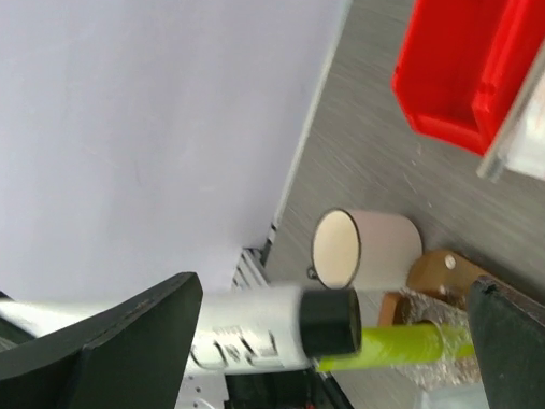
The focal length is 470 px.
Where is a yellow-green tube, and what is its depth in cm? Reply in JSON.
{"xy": [419, 342], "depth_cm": 36.7}
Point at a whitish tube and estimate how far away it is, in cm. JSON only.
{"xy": [540, 132], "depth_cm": 36.0}
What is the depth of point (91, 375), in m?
0.084
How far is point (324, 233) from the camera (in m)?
0.525
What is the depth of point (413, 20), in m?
0.443
